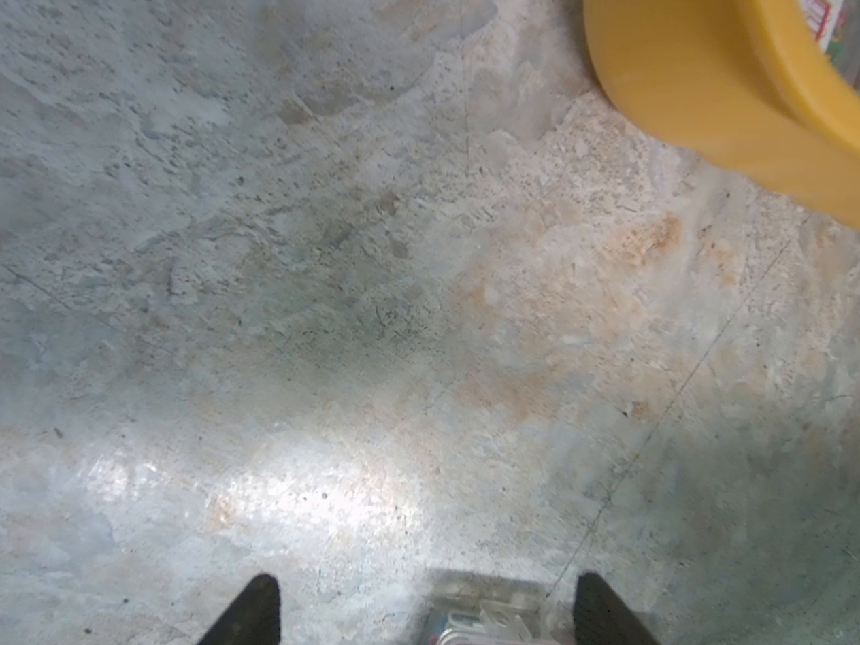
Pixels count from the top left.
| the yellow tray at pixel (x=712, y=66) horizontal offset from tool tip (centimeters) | right by 6.0 |
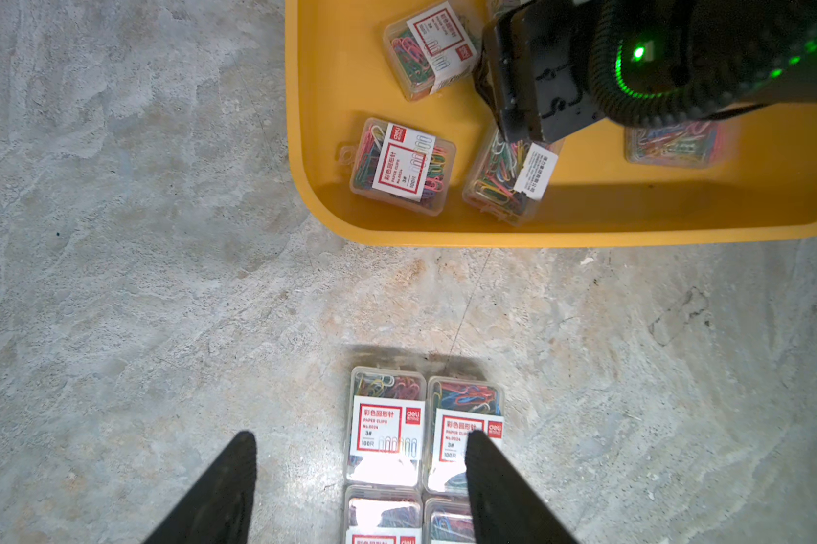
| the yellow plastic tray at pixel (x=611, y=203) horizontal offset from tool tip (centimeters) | right by 20.3 |
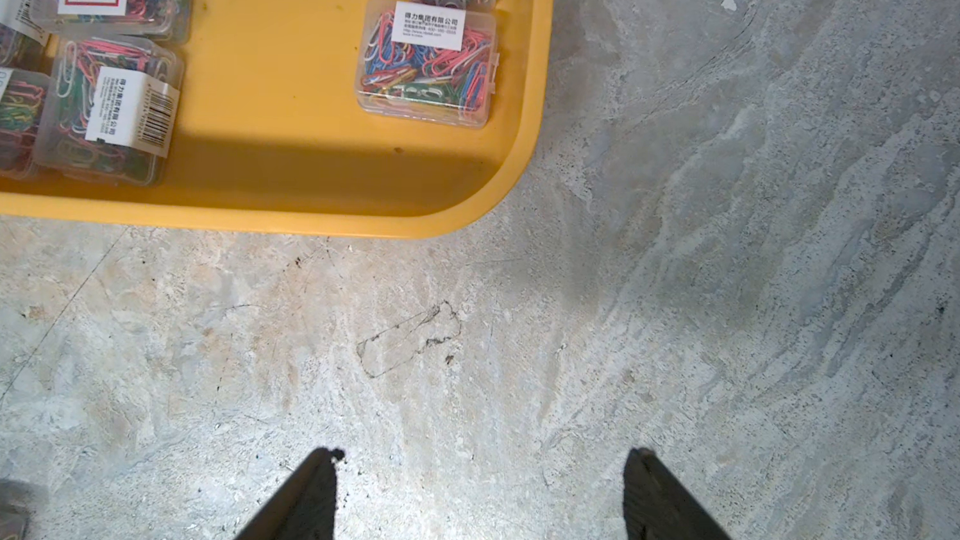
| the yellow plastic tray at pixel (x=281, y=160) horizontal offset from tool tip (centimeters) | left by 10.8 |
